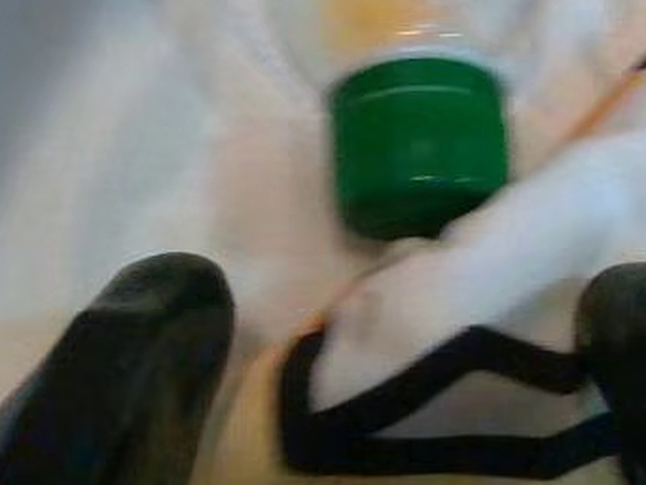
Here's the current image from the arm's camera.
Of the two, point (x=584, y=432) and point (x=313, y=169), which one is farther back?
Point (x=313, y=169), I'd say.

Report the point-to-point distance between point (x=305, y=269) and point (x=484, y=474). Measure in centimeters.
approx 4.2 cm

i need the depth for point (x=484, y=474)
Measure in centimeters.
That's 9.8 cm.

